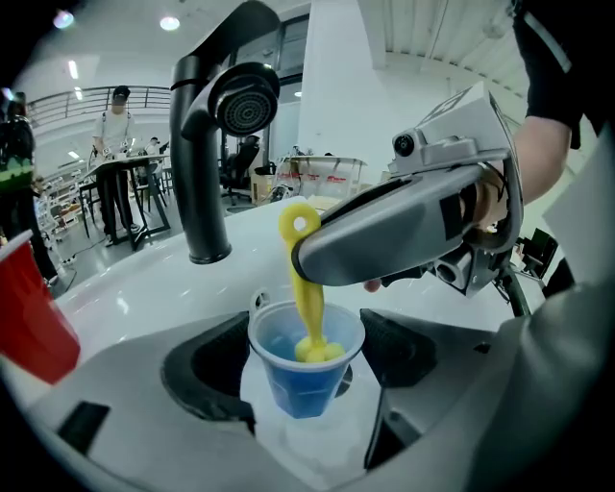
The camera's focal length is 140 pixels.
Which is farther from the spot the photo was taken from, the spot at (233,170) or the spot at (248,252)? spot at (233,170)
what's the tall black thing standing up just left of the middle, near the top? a black faucet
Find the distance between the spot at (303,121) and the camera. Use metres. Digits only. 2.05
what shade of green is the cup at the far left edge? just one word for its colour red
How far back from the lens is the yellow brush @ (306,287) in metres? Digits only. 0.08
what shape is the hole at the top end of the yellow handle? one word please round
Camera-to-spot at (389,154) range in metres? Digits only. 1.76
